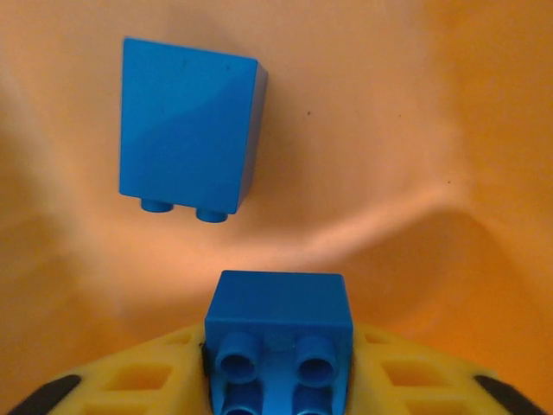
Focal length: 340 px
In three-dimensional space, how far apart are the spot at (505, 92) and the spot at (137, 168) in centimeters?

9.6

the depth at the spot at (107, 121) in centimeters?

11.4

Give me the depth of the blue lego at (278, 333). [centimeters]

7.4

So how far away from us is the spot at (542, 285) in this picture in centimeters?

8.9

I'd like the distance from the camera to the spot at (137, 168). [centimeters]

8.6

